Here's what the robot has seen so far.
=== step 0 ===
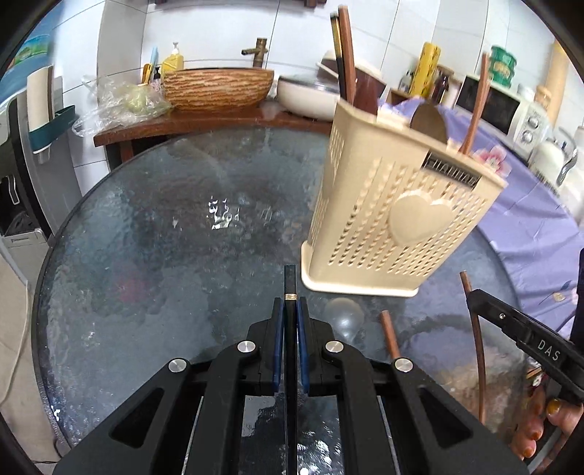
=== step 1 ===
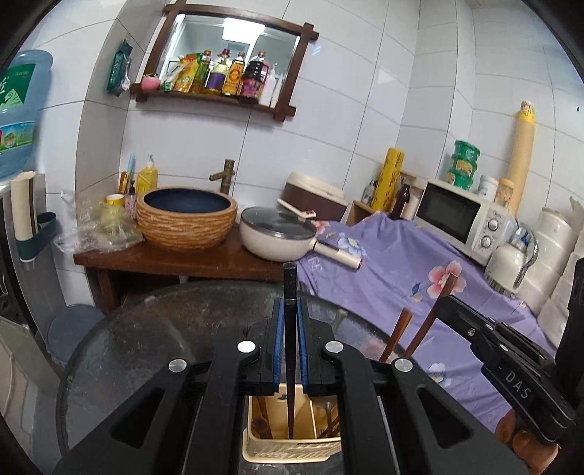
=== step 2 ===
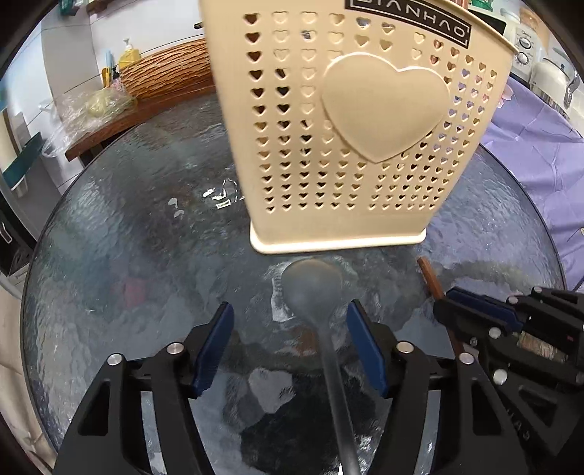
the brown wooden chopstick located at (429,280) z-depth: 13 centimetres
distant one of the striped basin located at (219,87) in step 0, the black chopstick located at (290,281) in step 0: the striped basin
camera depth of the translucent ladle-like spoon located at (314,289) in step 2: 14 centimetres
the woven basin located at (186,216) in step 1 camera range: 59 centimetres
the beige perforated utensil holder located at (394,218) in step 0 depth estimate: 14 centimetres
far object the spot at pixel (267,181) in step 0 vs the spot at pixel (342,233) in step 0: the spot at pixel (267,181) in step 0
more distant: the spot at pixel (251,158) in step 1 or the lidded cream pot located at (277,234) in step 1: the spot at pixel (251,158) in step 1
